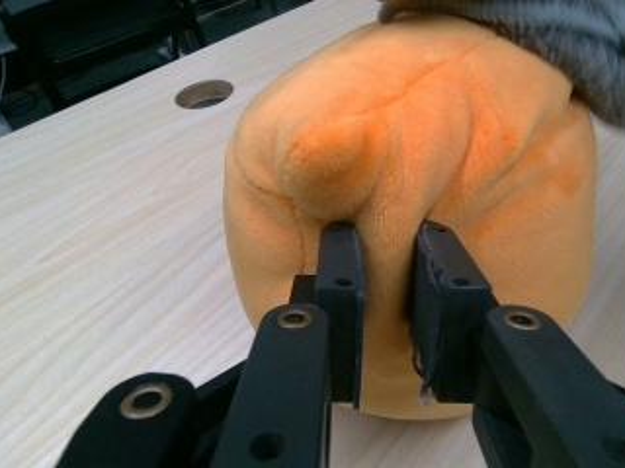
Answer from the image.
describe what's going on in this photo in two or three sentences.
a black gripper is pinching the fabric of a soft, rounded yellow-orange plush item on a light wood-look table. something grey and fuzzy shows at the top right, touching the plush item. there's a round hole in the tabletop and some dark furniture in the background.
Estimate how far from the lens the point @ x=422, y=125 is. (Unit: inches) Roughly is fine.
4 inches
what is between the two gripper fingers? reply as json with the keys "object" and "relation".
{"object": "fold of soft yellow-orange fabric", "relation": "between the gripper fingers"}
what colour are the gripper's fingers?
the gripper's fingers are black.
